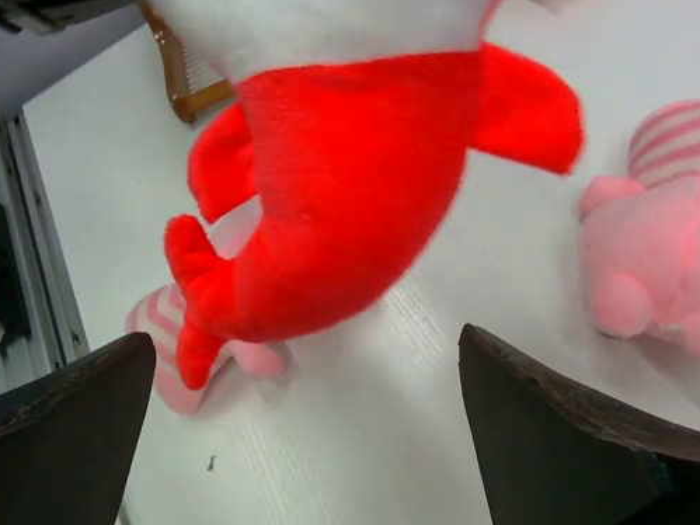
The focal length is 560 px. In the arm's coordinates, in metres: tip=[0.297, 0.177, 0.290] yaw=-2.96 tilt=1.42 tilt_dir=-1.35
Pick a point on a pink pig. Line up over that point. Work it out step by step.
Pink pig: at (675, 246)
Where the gripper would land: (427, 497)
Offset right in the image: about 0.164 m
Offset up in the image: about 0.112 m
Image right, in the arm's axes = (cos(yaw), sin(yaw)) = (cos(-2.96), sin(-2.96)) = (-0.984, -0.181)
Image up, in the arm's axes = (-sin(yaw), cos(yaw)) = (0.181, -0.984)
Move = offset right * image right + offset up * image up = 0.164 * (-0.984, -0.181) + 0.112 * (0.181, -0.984) = (-0.141, -0.140) m
Target = tip + move = (0.297, 0.177) + (-0.141, -0.140) = (0.156, 0.037) m
Length of the move = sqrt((-0.141)^2 + (-0.140)^2) = 0.199 m
Lined up already (within 0.02 m)? 0.199 >= 0.02, so no
